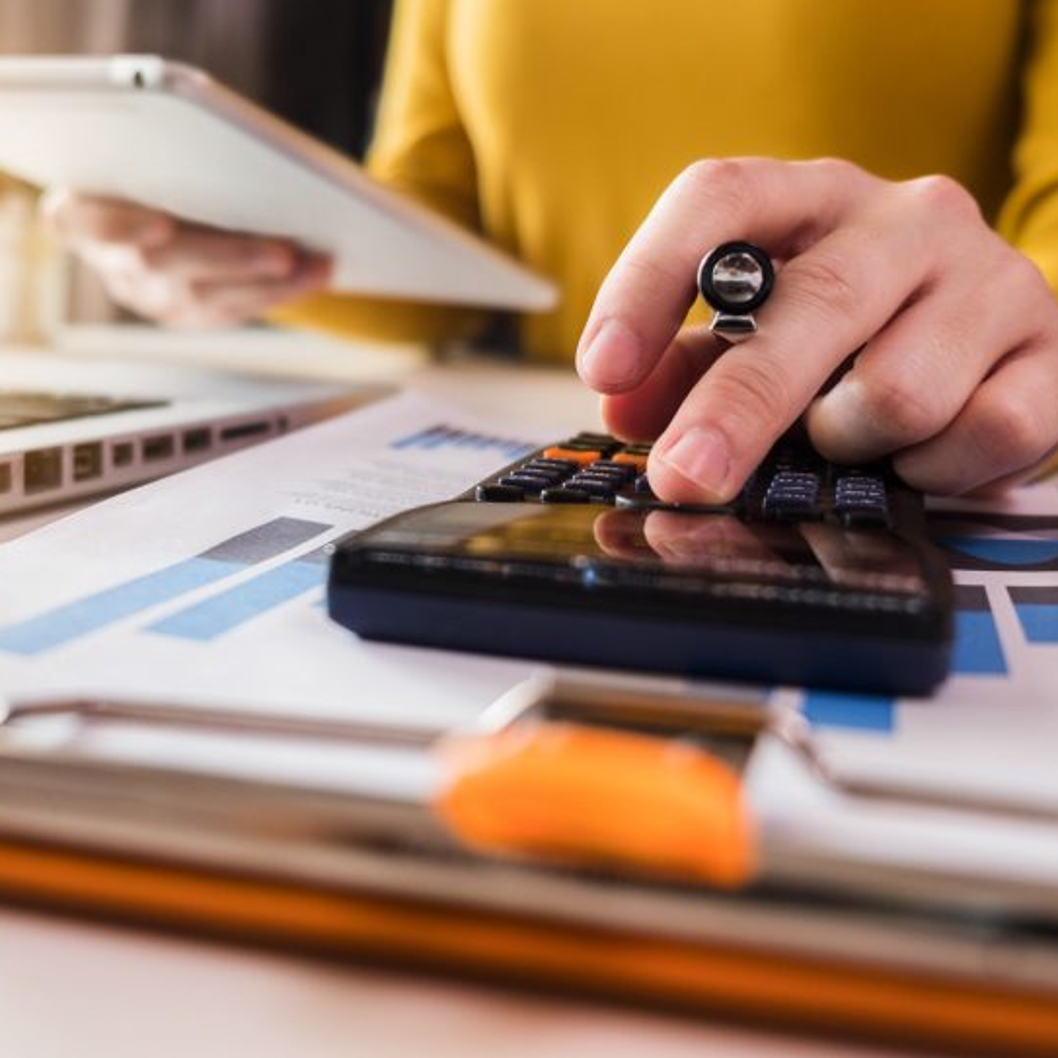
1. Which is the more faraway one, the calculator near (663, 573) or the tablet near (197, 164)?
The tablet.
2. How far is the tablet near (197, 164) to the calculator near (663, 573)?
Around 0.329 meters.
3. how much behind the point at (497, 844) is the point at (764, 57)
Around 0.518 meters.
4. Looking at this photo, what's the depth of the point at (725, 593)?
Around 0.282 meters.
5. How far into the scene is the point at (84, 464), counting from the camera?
Around 0.443 meters.
